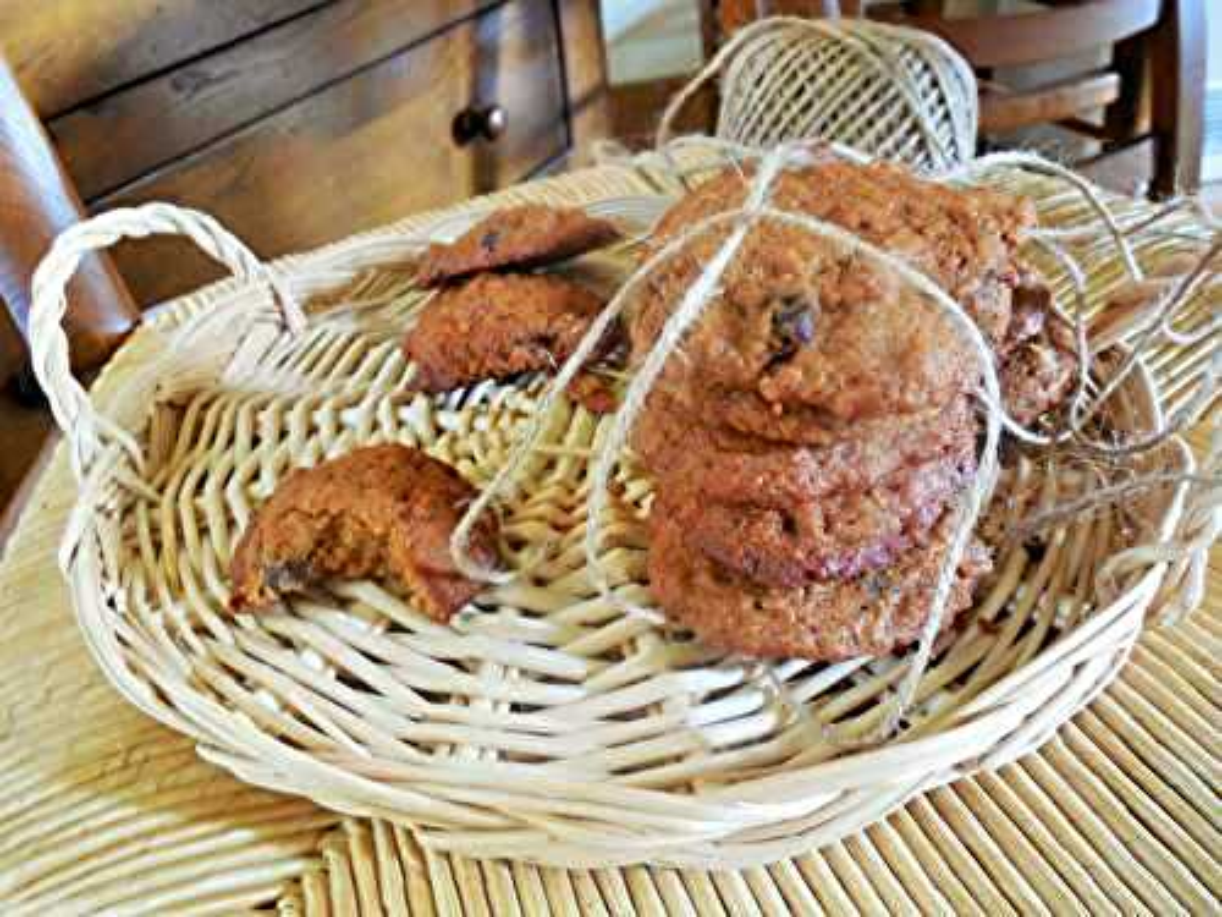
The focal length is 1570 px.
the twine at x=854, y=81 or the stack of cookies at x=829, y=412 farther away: twine
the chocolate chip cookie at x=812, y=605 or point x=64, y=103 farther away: point x=64, y=103
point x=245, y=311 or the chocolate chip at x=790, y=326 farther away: point x=245, y=311
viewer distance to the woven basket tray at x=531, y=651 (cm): 35.8
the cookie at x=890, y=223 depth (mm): 332
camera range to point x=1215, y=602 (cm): 38.6
